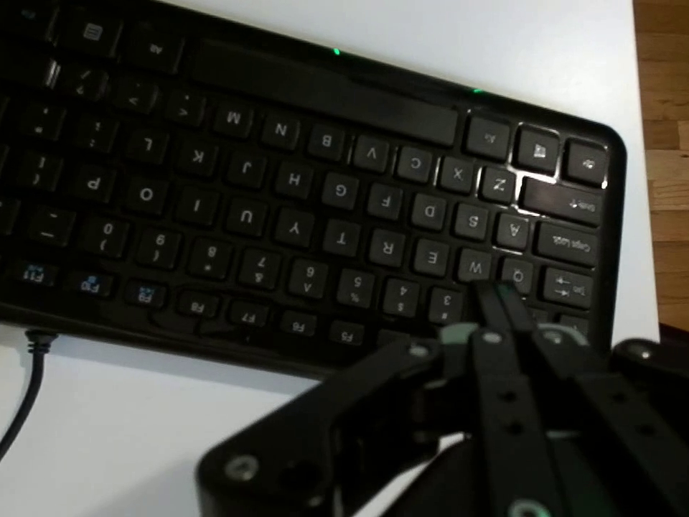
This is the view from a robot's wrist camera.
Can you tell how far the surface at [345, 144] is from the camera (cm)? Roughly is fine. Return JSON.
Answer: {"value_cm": 22}
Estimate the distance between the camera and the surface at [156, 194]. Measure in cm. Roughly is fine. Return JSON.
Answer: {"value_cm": 21}
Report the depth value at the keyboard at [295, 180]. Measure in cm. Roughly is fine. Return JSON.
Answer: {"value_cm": 21}
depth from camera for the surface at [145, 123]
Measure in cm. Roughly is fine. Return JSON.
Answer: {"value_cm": 22}
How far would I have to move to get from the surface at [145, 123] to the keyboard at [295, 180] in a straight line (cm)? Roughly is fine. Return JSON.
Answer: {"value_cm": 6}
